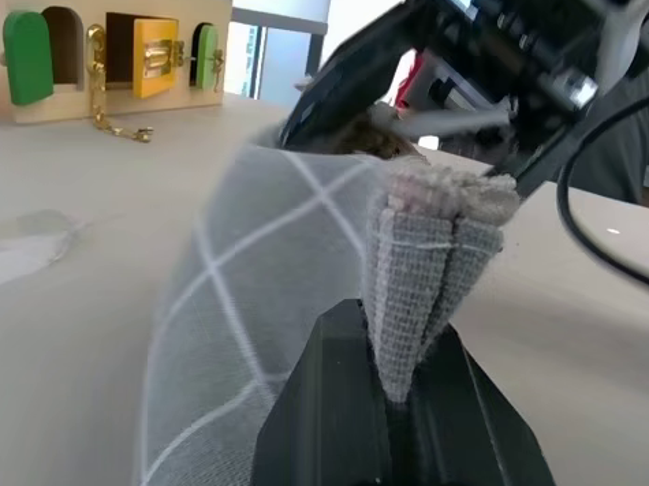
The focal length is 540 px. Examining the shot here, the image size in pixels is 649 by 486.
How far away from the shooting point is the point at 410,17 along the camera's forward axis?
0.632ft

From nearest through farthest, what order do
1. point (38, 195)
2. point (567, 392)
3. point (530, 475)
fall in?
point (530, 475), point (567, 392), point (38, 195)

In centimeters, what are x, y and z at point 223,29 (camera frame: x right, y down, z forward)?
(-12.3, -25.9, 66.9)

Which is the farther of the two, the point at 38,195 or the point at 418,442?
the point at 38,195

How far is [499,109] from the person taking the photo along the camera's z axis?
0.652 ft

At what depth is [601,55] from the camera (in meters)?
0.193

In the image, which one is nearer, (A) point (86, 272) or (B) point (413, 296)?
(B) point (413, 296)

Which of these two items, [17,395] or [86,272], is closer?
[17,395]

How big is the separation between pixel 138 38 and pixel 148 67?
0.035 m

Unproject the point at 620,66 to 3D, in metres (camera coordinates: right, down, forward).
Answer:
(0.106, -0.063, 0.196)

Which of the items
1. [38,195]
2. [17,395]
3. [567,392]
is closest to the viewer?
[17,395]

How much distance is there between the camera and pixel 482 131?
0.202 metres

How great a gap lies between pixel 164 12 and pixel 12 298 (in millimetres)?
443

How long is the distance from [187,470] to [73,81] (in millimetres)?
516

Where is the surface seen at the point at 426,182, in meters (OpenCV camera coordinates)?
(0.012, -0.007, 0.065)

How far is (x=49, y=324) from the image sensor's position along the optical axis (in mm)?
210

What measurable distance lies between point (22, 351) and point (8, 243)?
0.099 metres

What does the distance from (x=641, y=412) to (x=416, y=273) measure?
211 millimetres

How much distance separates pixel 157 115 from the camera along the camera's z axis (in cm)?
59.7

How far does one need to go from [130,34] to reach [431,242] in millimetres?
566

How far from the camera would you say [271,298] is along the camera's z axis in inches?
4.49

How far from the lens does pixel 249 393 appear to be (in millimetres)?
97

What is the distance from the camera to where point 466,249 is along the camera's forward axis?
6.4 cm
